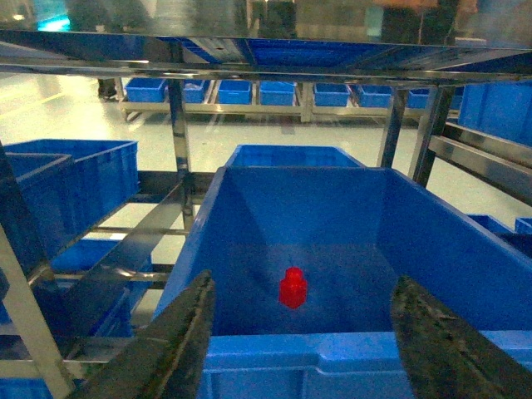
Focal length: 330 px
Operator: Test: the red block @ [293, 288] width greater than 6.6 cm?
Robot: no
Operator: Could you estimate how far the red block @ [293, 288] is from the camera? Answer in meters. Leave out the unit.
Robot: 0.50
